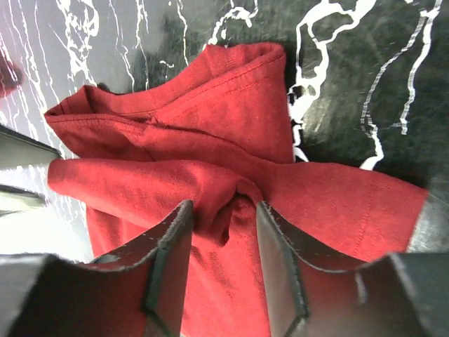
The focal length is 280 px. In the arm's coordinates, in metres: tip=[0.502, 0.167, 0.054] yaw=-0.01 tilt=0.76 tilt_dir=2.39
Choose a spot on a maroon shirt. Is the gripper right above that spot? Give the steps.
Maroon shirt: pixel (211, 133)
Spot straight below the gripper: (224, 207)
Gap right in the picture ≈ -0.030 m
Gap up in the picture ≈ 0.030 m
Picture right, in the arm's axes = (cos(yaw), sin(yaw)) = (cos(-0.01), sin(-0.01)) = (1.000, -0.010)
Picture up, in the arm's axes = (-sin(yaw), cos(yaw)) = (0.010, 1.000)
Move = gap right * picture right + gap up * picture up = -0.030 * (1.000, -0.010) + 0.030 * (0.010, 1.000) = (-0.030, 0.030) m
New position = tip + move = (0.502, 0.167) + (-0.030, 0.030) = (0.472, 0.197) m
Length of the move = sqrt((-0.030)^2 + 0.030^2) = 0.042 m
Lined up (within 0.02 m)? 0.042 >= 0.02, so no
